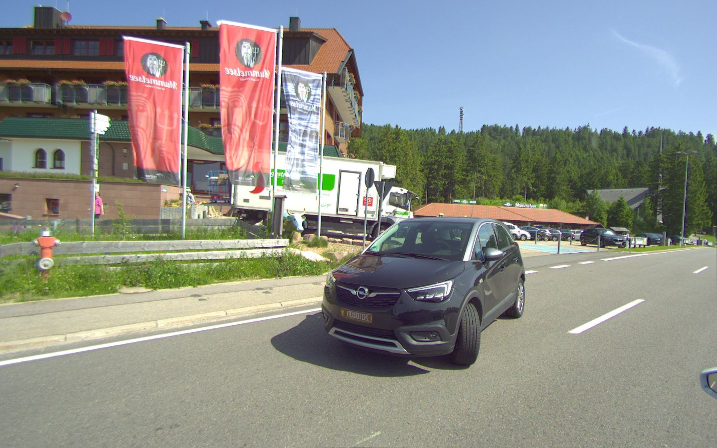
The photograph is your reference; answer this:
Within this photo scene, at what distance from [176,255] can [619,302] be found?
9049 millimetres

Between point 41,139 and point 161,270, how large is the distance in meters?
24.3

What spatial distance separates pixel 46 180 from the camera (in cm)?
2033

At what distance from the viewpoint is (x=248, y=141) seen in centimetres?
947

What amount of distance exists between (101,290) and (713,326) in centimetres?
1003

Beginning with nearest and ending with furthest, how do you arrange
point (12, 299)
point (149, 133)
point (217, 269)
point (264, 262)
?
point (12, 299) → point (217, 269) → point (264, 262) → point (149, 133)

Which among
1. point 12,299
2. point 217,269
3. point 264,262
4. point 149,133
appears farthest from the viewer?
point 149,133

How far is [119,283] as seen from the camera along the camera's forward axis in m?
6.99

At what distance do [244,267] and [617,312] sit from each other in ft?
24.6

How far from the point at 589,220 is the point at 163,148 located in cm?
8710

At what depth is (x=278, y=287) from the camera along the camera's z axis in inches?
294

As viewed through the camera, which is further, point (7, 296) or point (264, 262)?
point (264, 262)

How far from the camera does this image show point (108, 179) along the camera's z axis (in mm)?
20080

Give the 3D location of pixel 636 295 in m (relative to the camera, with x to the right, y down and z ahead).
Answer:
(6.03, 1.44, 8.05)

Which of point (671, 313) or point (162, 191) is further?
point (162, 191)

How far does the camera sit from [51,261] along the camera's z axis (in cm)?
650

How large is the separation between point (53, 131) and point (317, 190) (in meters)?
20.6

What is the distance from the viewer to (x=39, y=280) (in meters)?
6.15

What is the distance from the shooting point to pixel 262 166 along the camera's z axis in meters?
9.74

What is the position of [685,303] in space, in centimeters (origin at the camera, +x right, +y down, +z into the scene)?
(656, 149, 743)

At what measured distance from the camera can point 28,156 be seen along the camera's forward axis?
2384 cm

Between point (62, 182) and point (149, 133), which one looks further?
point (62, 182)

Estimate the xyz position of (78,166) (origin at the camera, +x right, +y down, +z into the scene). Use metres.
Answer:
(-18.20, -3.74, 23.63)
